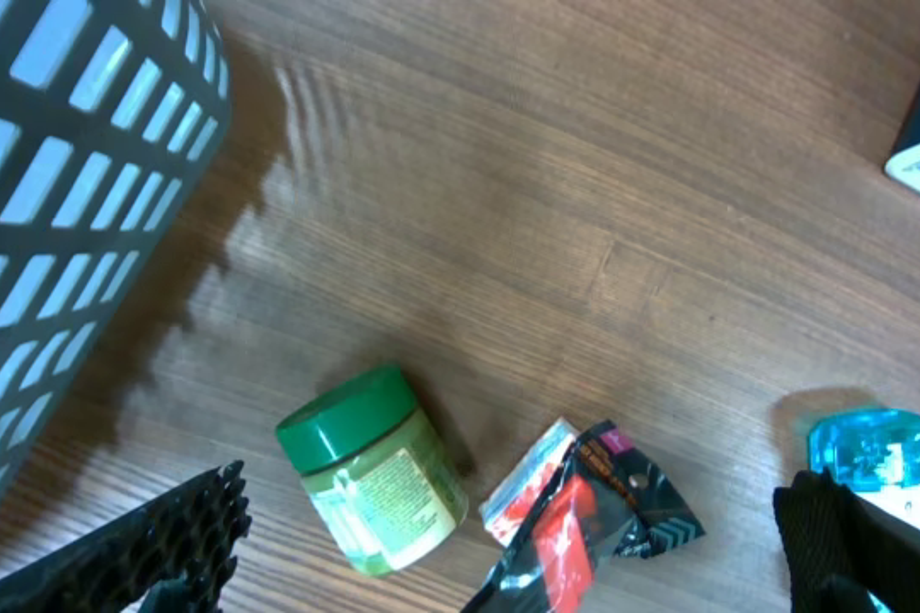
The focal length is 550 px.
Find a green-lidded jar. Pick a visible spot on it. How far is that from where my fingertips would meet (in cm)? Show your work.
Where the fingertips would meet: pixel (504, 503), depth ≈ 9.5 cm
Green-lidded jar: pixel (360, 441), depth ≈ 24.4 cm
Ahead = object depth - fingertip depth = 24.4 - 9.5 = 14.9 cm
Right of the fingertips ≈ -6.5 cm
Down from the fingertips ≈ 2.6 cm
Distance = √(ahead² + right² + down²) = √(14.9² + (-6.5)² + 2.6²) = 16.5 cm
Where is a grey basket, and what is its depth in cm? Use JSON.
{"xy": [97, 75], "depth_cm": 15.0}
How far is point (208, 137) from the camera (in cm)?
24.7
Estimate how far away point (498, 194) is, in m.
0.312
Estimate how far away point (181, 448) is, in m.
0.294
